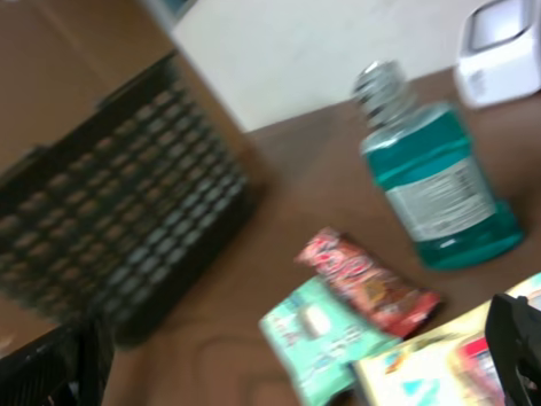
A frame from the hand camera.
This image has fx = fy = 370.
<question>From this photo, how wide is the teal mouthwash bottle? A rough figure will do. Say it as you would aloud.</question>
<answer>Seven centimetres</answer>
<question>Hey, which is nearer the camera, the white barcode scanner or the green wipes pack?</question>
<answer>The green wipes pack</answer>
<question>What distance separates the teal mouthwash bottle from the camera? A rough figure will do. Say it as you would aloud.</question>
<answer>Twenty-seven centimetres</answer>
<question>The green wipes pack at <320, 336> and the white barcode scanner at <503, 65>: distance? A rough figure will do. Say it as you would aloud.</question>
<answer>Thirty-six centimetres</answer>
